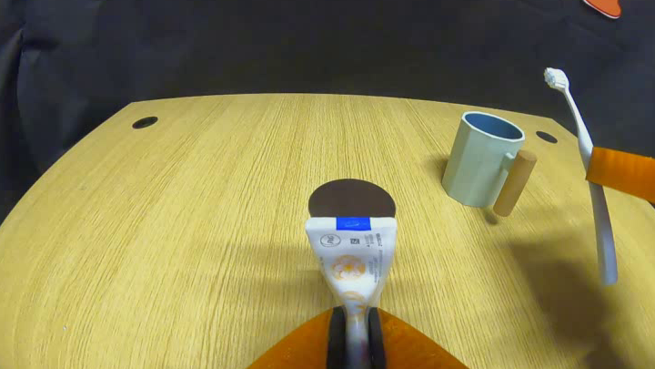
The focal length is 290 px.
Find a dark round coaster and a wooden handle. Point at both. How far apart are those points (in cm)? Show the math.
Dark round coaster: pixel (350, 199), depth ~ 34.2 cm
Wooden handle: pixel (513, 184), depth ~ 27.4 cm
Offset in the image plane ~ 17.2 cm
Depth offset = 34.2 - 27.4 = 6.8 cm
Total distance = sqrt(offset in the image plane**2 + depth offset**2) = sqrt(17.2**2 + 6.8**2) = 18.5 cm
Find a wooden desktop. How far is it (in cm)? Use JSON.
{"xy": [135, 257], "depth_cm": 23.4}
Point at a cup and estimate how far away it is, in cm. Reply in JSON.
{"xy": [483, 158], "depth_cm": 29.9}
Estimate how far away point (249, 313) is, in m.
0.21
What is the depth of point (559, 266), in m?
0.27
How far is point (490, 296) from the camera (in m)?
0.24
